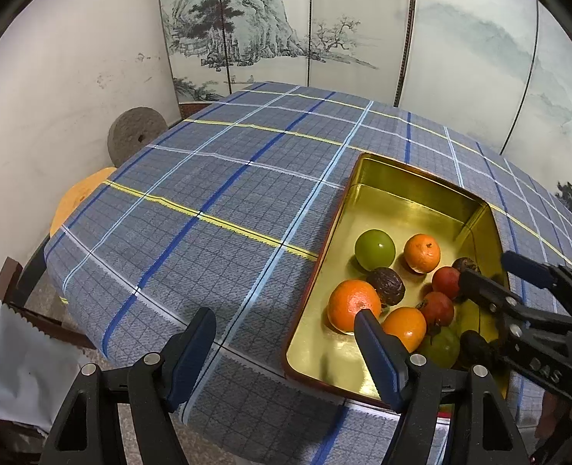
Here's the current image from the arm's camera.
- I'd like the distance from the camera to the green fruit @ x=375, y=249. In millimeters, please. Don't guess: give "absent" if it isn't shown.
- about 182 mm
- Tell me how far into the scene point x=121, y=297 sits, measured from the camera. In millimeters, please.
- about 184 mm
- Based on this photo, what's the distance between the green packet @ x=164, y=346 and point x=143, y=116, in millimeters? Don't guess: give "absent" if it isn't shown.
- absent
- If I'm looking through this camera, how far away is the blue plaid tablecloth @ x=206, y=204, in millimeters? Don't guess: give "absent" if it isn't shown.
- about 262 mm
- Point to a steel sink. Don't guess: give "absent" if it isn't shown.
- absent
